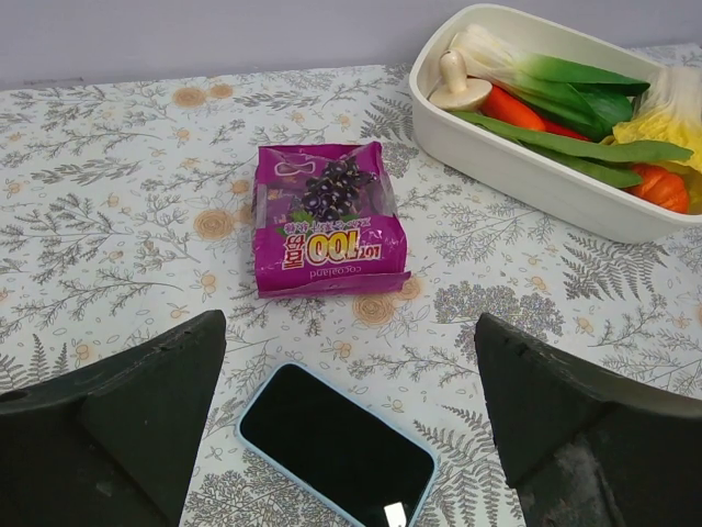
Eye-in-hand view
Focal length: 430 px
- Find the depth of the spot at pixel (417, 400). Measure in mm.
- 366mm.
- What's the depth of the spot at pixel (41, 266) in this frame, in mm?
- 390mm.
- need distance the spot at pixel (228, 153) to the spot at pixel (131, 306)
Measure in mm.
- 207mm.
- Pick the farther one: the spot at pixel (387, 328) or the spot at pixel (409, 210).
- The spot at pixel (409, 210).
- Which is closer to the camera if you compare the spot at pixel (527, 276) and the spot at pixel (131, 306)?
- The spot at pixel (131, 306).
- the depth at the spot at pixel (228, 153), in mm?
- 490mm.
